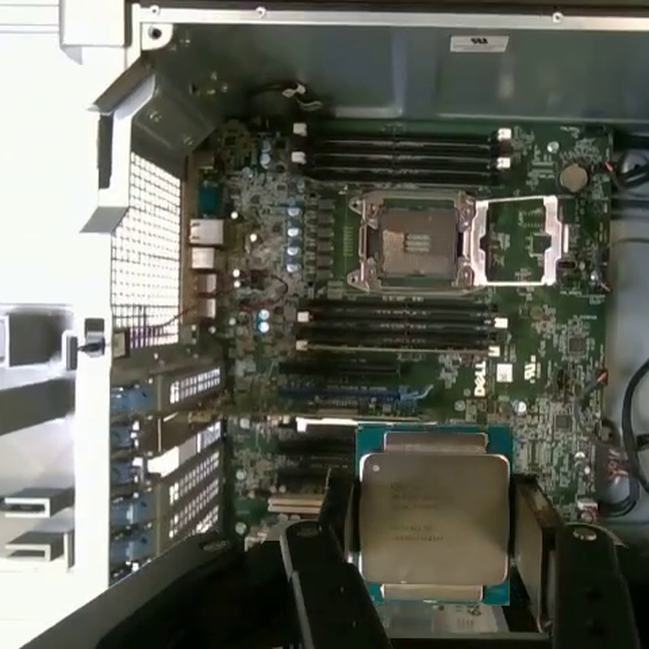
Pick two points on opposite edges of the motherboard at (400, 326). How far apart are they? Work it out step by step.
Physical size ≈ 29.4 cm
Opposite edges: (210, 331), (603, 321)
Apparent size = sqrt((603 - 210)^2 + (331 - 321)^2) = 393 px
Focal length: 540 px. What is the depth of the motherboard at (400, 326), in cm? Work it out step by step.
Depth = focal length * physical size / apparent size = 540 * 29.4 / 393 = 40.4 cm
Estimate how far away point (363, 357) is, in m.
0.40
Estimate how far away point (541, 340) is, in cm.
40.3
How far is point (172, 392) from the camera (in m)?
0.31
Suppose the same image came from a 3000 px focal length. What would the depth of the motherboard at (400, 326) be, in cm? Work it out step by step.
Depth = focal length * physical size / apparent size = 3000 * 29.4 / 393 = 224.4 cm
